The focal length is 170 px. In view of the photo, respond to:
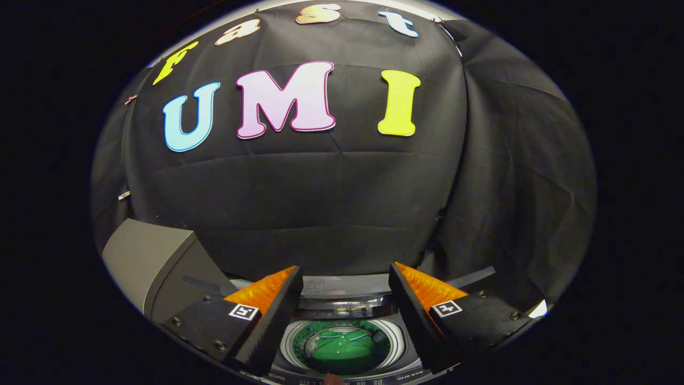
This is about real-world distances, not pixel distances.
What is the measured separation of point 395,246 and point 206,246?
38.89 inches

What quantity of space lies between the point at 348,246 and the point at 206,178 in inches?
27.87

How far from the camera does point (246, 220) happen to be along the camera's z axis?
64.1 cm

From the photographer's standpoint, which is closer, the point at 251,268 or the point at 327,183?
the point at 327,183

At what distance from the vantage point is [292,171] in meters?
0.590

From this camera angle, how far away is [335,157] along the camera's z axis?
59.0cm

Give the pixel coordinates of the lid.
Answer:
[342, 305]

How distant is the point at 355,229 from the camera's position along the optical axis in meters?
0.727

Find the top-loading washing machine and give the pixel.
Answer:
(395, 334)

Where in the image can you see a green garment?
(344, 347)

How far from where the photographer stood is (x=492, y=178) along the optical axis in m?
0.510

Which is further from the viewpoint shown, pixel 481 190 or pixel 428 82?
pixel 481 190

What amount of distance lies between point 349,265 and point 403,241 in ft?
0.986

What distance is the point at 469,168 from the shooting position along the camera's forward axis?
1.988 ft

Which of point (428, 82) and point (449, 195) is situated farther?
point (449, 195)

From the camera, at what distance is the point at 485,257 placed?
54.6 cm

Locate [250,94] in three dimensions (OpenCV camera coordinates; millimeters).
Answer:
(-328, -415, 431)

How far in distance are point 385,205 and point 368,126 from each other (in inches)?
14.02

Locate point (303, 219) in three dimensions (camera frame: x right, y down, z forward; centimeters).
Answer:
(-16.6, 9.0, 67.6)

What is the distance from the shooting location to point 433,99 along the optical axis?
1.683ft
